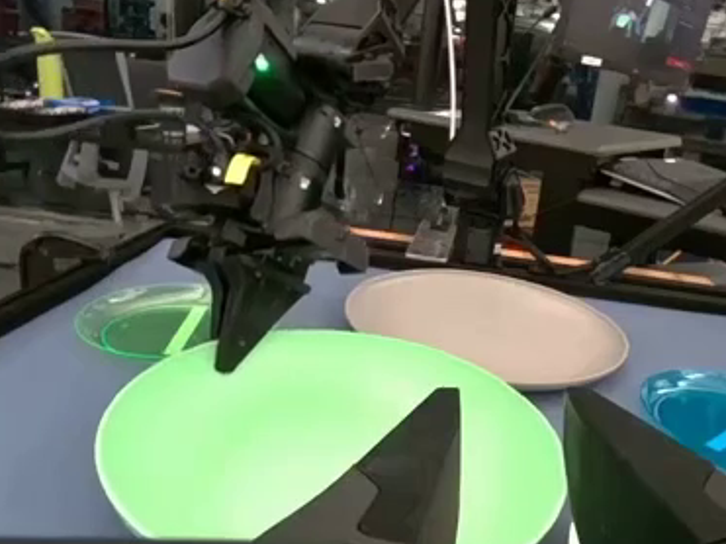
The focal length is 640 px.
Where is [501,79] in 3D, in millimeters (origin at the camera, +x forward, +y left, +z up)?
(676, -150, 207)

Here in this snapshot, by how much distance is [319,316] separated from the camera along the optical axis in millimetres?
621

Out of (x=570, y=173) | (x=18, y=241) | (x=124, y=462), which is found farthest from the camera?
(x=18, y=241)

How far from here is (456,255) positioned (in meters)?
0.771

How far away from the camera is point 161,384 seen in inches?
15.47

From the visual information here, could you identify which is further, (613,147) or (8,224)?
(8,224)

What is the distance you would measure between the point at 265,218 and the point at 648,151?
1.097m

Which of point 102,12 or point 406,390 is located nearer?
point 406,390

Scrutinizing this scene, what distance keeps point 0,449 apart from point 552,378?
38.3 centimetres

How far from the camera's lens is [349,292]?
686mm

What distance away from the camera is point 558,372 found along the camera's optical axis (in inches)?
20.49

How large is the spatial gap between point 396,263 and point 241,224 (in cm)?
34.4

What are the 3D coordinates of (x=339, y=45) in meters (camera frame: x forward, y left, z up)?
(0.480, 0.016, 0.166)

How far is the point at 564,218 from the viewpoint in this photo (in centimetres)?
112.0

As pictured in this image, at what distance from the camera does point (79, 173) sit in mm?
3237

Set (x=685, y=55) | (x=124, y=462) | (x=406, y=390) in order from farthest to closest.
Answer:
(x=685, y=55) > (x=406, y=390) > (x=124, y=462)

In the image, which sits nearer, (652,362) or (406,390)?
(406,390)

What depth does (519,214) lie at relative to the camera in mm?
741

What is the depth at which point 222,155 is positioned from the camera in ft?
1.375

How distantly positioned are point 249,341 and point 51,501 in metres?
0.146

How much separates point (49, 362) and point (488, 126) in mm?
471

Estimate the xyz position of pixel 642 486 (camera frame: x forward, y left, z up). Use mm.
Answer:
(67, -31, -24)

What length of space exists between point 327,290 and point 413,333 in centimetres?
14.1
